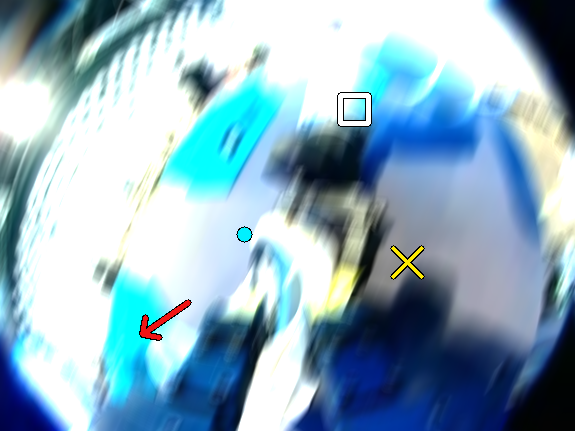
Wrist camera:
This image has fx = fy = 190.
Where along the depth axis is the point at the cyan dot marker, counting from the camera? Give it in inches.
14.2 inches.
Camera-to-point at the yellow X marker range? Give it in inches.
7.1 inches.
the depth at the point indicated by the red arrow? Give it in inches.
11.6 inches.
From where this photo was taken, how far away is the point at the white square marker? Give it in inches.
7.0 inches.
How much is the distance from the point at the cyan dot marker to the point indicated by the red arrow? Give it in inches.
14.5 inches.
